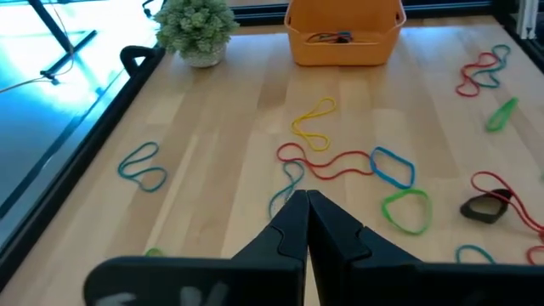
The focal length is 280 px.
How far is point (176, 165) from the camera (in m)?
0.400
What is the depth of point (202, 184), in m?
0.372
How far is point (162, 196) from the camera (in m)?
0.366
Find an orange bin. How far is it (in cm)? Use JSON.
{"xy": [371, 18], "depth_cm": 55.3}
